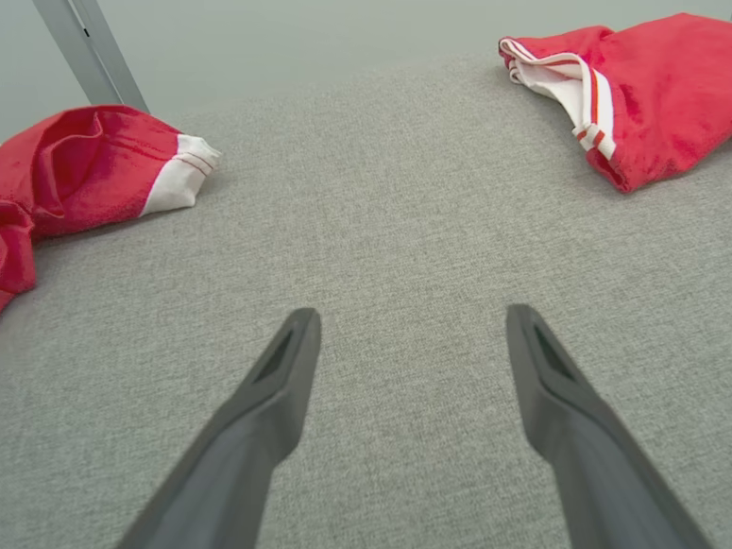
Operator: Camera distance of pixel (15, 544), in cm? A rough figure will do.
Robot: 16 centimeters
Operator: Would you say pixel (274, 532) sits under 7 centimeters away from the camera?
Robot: No
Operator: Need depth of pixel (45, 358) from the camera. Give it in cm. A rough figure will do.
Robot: 21 centimeters
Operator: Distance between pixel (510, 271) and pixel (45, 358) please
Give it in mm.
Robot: 205 millimeters
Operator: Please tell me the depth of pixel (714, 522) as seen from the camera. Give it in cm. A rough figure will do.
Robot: 13 centimeters
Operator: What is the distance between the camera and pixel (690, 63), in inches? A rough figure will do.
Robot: 11 inches
